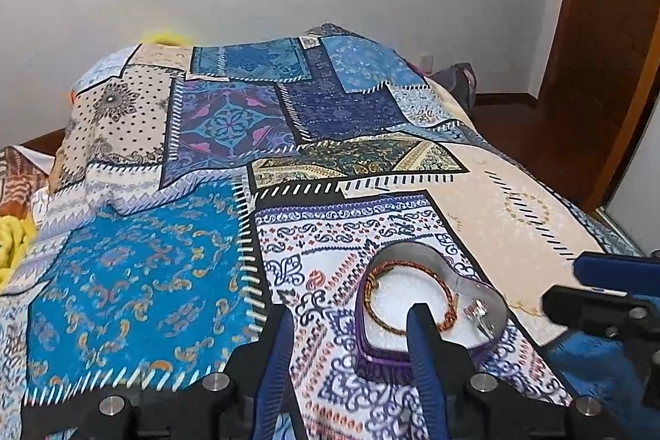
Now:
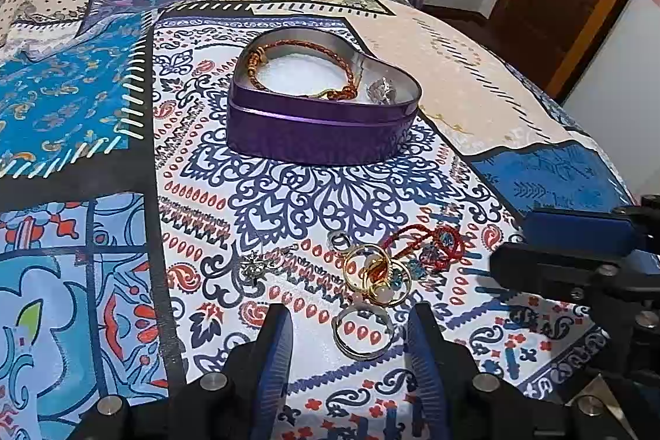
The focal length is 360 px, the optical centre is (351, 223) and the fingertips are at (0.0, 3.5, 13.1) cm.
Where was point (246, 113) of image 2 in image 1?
[377, 363]
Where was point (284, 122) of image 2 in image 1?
[405, 365]
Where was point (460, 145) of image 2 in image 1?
[536, 333]
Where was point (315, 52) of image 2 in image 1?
[417, 270]
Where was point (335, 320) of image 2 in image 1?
out of view
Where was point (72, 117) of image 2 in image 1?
[195, 322]
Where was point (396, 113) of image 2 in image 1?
[490, 342]
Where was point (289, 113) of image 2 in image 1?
[409, 361]
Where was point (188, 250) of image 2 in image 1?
out of view
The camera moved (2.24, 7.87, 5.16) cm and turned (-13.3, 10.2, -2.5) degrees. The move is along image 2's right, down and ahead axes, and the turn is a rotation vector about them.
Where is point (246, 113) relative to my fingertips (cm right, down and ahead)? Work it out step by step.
In image 1: (377, 363)
Lens distortion: too large to triangulate
Depth ≈ 14.6 cm
Right of the camera ≈ -4.6 cm
Down from the camera ≈ -4.8 cm
Offset = (right, down, depth) - fingertips = (-4.6, -4.8, 14.6) - (0.0, 3.5, 13.1) = (-4.6, -8.3, 1.5) cm
Between the fingers? no
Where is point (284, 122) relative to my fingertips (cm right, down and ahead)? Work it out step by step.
In image 1: (405, 365)
Lens distortion: too large to triangulate
Depth ≈ 15.0 cm
Right of the camera ≈ -2.9 cm
Down from the camera ≈ -4.4 cm
Offset = (right, down, depth) - fingertips = (-2.9, -4.4, 15.0) - (0.0, 3.5, 13.1) = (-2.9, -7.9, 1.9) cm
Between the fingers? no
